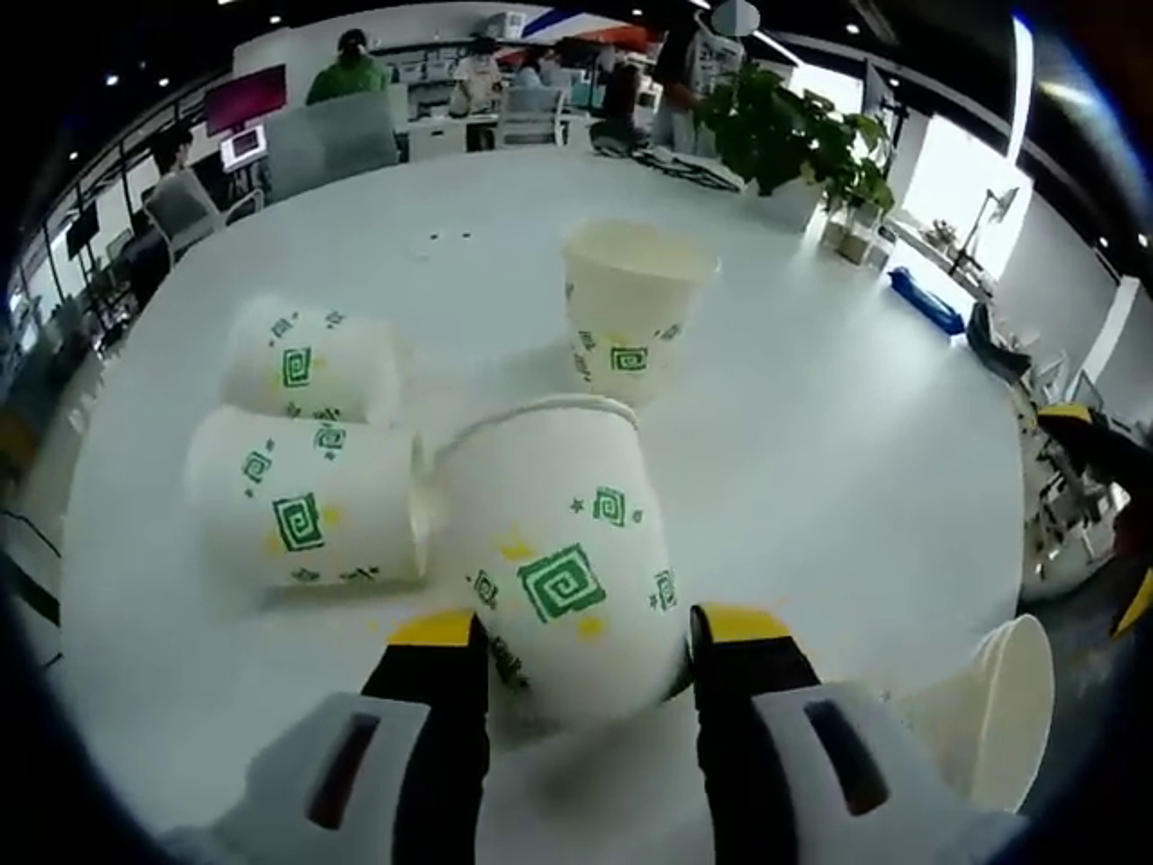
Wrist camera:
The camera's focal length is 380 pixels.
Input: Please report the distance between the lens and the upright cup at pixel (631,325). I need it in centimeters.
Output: Roughly 15.8 centimeters
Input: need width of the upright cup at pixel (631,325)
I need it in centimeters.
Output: Roughly 5.8 centimeters
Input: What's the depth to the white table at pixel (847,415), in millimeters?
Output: Roughly 226 millimeters
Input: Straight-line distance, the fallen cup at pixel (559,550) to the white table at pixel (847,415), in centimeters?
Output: Roughly 24.2 centimeters
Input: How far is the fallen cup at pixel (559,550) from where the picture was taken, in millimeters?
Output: Roughly 85 millimeters
